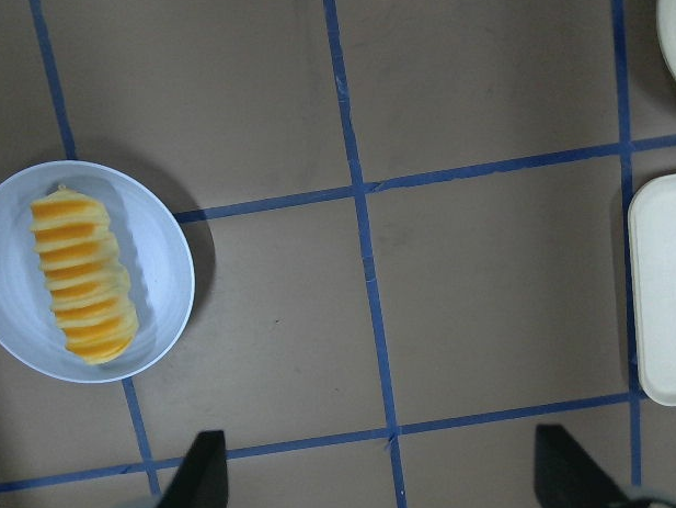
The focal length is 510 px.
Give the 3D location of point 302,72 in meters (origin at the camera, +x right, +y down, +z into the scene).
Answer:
(-0.030, -0.155, 0.433)

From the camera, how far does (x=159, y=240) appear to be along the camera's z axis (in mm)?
460

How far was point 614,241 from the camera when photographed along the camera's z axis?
18.16 inches

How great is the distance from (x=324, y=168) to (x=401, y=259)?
0.356 feet

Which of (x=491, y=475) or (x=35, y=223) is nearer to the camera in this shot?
(x=35, y=223)

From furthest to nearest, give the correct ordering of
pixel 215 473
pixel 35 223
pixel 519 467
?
pixel 519 467, pixel 35 223, pixel 215 473

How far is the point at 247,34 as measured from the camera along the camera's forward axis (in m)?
0.43

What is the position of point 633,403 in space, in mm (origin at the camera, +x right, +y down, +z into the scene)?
(292, 147, 495)

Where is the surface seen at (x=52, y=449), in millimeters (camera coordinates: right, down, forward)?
(-286, 195, 508)

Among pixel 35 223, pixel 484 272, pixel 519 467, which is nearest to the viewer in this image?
pixel 35 223

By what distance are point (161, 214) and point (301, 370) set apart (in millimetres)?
194

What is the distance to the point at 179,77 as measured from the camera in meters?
0.43

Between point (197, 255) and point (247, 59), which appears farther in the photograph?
point (197, 255)

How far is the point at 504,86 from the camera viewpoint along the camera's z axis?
1.424ft

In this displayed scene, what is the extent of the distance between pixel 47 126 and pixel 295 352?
29.9 cm

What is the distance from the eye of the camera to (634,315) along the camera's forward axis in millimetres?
475

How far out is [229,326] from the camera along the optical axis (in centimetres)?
48.1

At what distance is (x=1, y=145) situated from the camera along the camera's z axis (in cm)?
44.7

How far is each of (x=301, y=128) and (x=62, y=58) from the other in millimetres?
211

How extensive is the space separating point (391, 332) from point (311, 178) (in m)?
0.16

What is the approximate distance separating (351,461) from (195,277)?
24.0 cm

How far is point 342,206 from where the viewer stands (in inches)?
17.97

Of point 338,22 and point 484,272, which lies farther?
point 484,272
